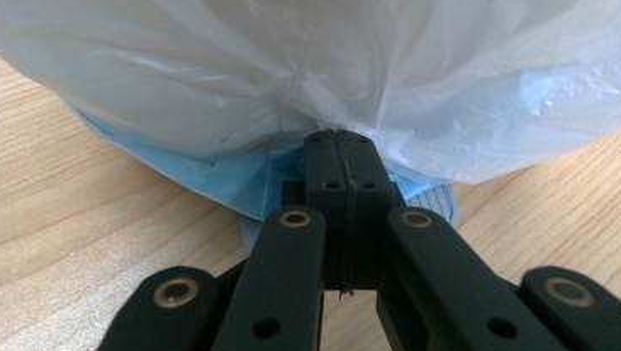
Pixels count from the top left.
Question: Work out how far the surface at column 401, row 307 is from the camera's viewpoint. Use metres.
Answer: 0.074

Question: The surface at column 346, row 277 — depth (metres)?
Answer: 0.085

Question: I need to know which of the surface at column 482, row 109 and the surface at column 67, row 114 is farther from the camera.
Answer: surface at column 67, row 114

